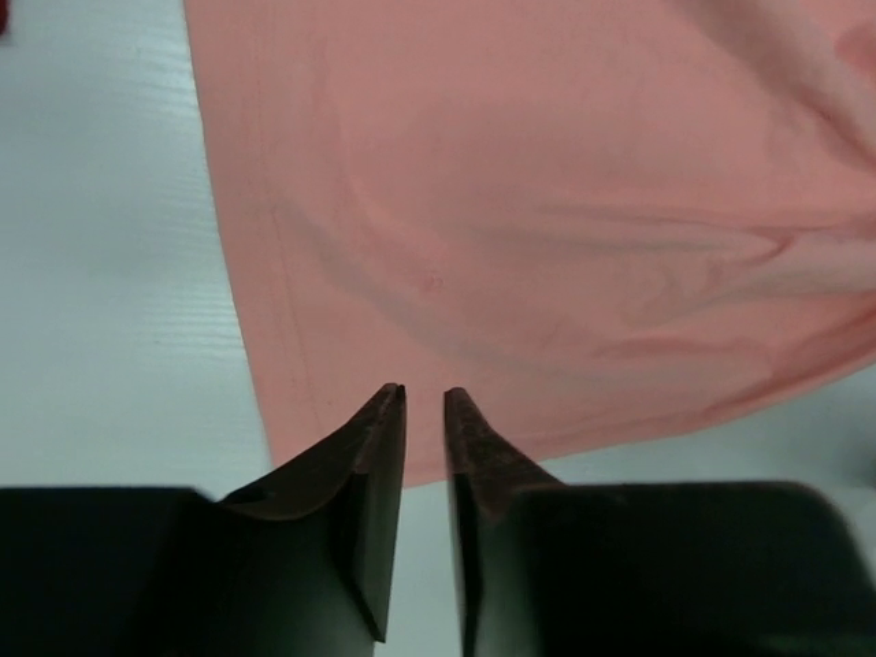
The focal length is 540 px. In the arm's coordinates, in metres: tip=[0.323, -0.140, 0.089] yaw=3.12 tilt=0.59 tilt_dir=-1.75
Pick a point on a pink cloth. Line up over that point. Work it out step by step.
Pink cloth: at (591, 212)
Where the gripper would land: (407, 317)
Error right in the image: about 0.075 m
Error up in the image: about 0.043 m
Image right, in the arm's axes = (cos(yaw), sin(yaw)) = (cos(3.12), sin(3.12)) = (-1.000, 0.022)
Image up, in the arm's axes = (-sin(yaw), cos(yaw)) = (-0.022, -1.000)
Move = error right * image right + error up * image up = 0.075 * (-1.000, 0.022) + 0.043 * (-0.022, -1.000) = (-0.076, -0.041) m
New position = tip + move = (0.323, -0.140) + (-0.076, -0.041) = (0.247, -0.181) m
Length of the move = sqrt((-0.076)^2 + (-0.041)^2) = 0.086 m
Lined up before moving (within 0.02 m)? 0.086 >= 0.02, so no
